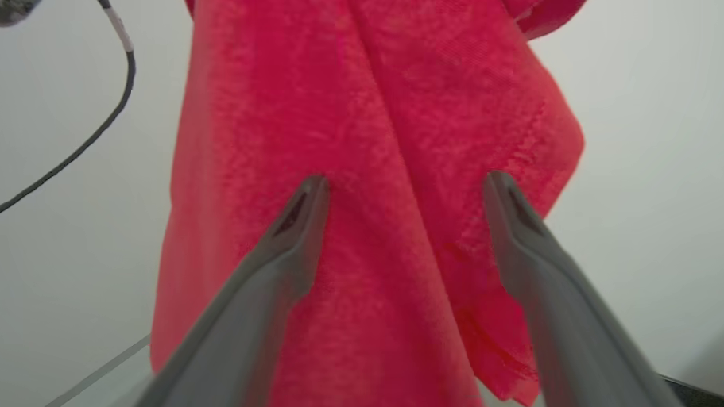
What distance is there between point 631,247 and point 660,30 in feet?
0.913

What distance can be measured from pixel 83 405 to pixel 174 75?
0.534 m

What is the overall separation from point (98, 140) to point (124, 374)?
386mm

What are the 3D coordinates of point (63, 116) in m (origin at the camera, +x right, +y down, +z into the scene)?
(-0.404, -0.118, 0.537)

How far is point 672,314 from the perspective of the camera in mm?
515

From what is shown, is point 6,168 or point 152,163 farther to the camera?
point 152,163

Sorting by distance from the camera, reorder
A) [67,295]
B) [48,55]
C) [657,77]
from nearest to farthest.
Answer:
1. [657,77]
2. [48,55]
3. [67,295]

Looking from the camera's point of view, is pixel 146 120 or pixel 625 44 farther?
pixel 146 120

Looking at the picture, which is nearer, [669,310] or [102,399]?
[669,310]

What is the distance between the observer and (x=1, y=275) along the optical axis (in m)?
0.543

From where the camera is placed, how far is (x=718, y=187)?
41.7cm

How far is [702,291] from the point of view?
0.478 m

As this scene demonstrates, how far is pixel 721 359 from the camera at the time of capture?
499mm

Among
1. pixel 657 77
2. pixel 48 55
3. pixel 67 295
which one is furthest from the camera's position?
pixel 67 295

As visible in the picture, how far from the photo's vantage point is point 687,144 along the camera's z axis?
16.44 inches

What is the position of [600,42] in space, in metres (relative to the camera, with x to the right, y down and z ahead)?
(0.278, -0.188, 0.427)

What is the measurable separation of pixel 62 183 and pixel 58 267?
0.396 ft

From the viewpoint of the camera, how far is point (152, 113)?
0.606 meters

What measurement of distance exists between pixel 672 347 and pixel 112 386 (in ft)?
2.807

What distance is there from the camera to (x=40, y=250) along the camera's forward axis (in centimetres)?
56.0

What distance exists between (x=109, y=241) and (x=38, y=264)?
88mm

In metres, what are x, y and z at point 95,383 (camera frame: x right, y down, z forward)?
(-0.417, 0.283, 0.653)

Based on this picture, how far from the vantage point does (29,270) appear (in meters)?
0.558
